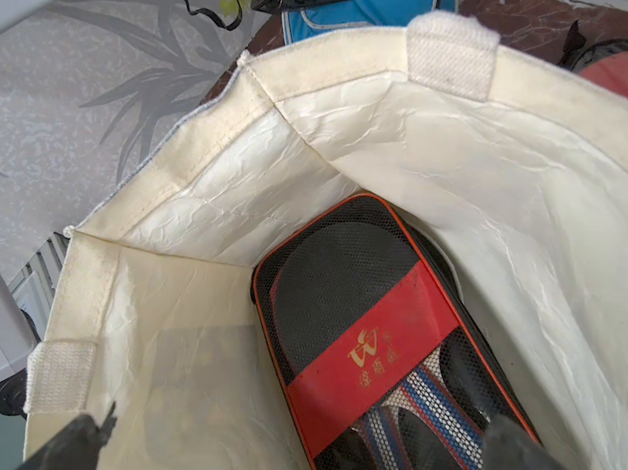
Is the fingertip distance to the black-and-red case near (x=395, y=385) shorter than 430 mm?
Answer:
yep
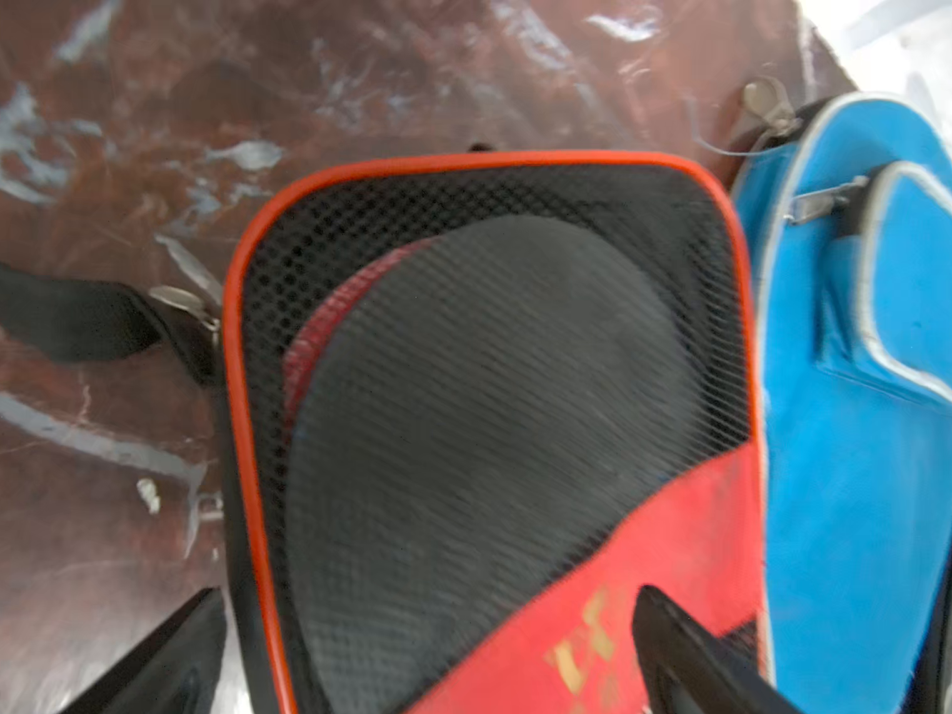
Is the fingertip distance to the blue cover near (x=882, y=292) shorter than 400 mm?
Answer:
yep
